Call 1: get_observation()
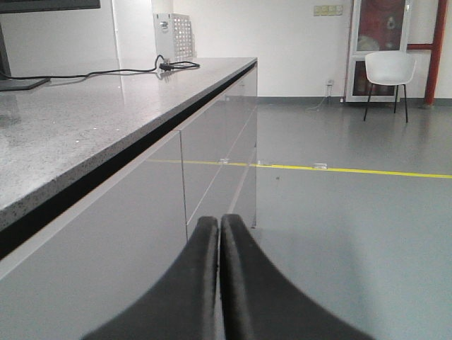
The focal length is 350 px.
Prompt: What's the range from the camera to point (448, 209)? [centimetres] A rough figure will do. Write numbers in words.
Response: Two hundred four centimetres.

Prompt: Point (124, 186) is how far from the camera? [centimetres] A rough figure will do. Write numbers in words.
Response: Forty-five centimetres.

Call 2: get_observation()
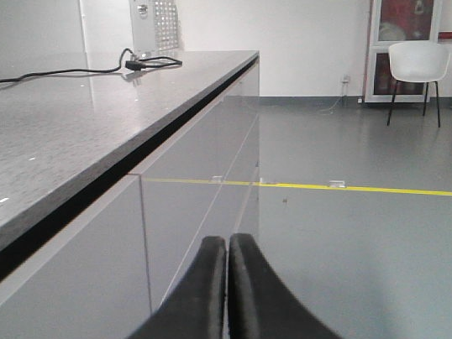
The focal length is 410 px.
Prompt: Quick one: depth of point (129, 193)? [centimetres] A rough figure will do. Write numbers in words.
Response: Forty-six centimetres.

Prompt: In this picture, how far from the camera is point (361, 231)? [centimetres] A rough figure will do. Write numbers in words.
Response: Two hundred five centimetres.

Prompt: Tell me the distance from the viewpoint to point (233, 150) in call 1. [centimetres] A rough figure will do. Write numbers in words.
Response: One hundred nine centimetres.

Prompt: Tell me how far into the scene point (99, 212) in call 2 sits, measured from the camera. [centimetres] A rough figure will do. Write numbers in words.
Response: Forty centimetres.

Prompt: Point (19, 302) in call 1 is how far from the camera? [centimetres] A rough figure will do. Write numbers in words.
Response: Twenty-nine centimetres.

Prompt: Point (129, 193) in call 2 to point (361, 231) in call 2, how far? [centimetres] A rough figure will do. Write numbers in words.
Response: One hundred seventy-nine centimetres.

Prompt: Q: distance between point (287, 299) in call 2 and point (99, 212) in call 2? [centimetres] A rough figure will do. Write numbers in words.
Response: Thirty-four centimetres.

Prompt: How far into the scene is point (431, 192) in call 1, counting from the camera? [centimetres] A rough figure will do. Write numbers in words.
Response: Two hundred twenty-four centimetres.

